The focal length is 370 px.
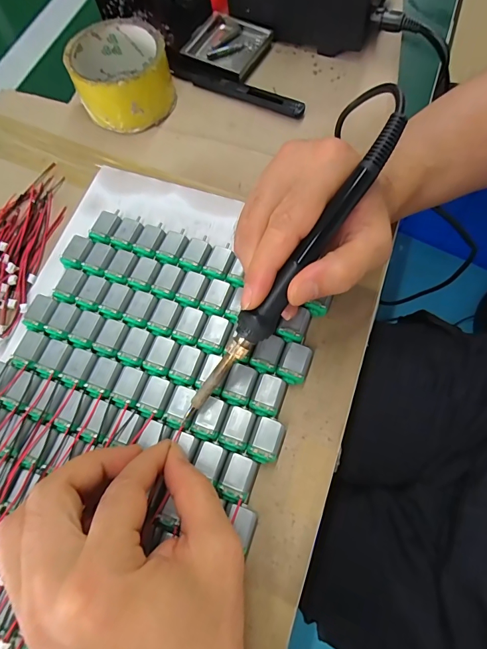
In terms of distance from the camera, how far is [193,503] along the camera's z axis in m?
0.187

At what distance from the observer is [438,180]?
27.0 cm

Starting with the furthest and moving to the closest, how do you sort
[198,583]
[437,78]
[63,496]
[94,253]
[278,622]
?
[437,78], [94,253], [278,622], [63,496], [198,583]

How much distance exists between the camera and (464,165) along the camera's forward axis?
0.884 ft

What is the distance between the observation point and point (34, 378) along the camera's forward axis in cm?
25.3

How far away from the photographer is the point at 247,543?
0.213 m

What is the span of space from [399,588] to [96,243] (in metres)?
0.371

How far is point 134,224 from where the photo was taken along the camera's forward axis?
292 mm

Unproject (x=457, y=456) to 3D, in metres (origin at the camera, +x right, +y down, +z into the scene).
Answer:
(0.191, 0.118, 0.334)

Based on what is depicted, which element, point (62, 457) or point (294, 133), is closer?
point (62, 457)

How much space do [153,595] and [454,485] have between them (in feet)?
0.957

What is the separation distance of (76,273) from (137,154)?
128 mm

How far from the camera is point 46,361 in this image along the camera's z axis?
25.6 centimetres

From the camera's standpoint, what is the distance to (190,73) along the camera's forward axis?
1.183 ft

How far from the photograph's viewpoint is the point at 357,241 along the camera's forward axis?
8.23 inches

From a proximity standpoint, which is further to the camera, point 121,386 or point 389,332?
point 389,332

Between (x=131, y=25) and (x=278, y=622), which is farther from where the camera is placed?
(x=131, y=25)

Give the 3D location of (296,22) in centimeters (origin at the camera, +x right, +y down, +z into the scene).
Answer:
(5.0, -28.7, 35.5)

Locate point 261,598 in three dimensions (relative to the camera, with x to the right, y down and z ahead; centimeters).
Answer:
(1.1, 15.9, 21.8)

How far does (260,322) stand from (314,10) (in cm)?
31.7

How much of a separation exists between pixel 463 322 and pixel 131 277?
41.34 inches

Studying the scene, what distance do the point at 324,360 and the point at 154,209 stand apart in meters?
0.187

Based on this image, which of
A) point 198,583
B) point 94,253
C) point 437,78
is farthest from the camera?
point 437,78
